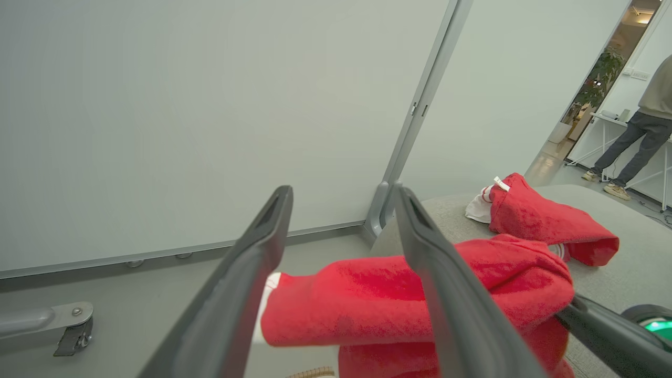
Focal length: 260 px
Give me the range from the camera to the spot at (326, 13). 47.5 cm
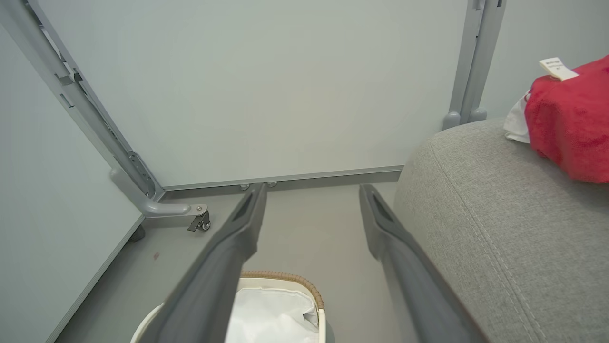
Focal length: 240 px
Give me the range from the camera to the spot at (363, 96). 58.5 cm
